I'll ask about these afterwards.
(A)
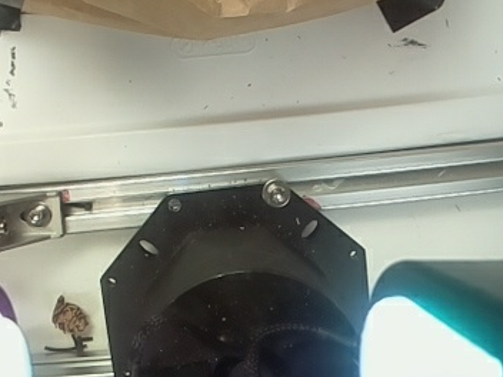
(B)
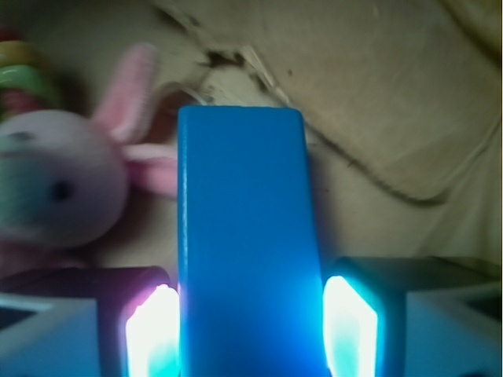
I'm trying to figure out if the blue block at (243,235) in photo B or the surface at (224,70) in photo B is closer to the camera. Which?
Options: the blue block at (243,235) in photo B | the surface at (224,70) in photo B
the blue block at (243,235) in photo B
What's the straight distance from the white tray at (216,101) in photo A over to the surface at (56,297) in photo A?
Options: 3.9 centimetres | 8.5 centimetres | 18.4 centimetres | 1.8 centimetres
18.4 centimetres
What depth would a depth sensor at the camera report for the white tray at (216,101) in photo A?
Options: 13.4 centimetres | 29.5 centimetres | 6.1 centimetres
29.5 centimetres
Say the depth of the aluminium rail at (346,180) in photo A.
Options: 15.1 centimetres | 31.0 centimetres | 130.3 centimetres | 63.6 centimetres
31.0 centimetres
